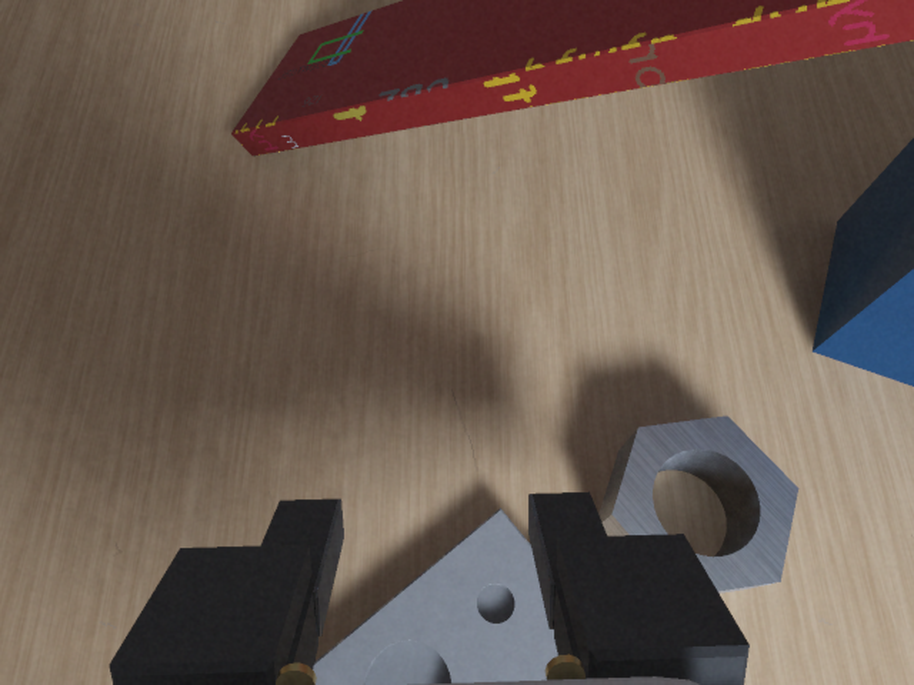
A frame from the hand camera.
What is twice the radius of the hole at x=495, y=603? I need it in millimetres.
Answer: approx. 9 millimetres
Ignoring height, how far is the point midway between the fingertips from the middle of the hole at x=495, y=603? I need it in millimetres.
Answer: approx. 21 millimetres
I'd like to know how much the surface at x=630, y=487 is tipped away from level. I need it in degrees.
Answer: approx. 1 deg
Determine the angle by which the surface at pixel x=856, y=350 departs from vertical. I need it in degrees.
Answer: approx. 0 deg
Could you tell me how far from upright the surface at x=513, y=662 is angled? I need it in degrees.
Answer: approx. 90 deg
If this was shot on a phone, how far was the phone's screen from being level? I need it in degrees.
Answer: approx. 25 deg
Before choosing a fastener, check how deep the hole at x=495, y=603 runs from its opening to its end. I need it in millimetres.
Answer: approx. 4 millimetres
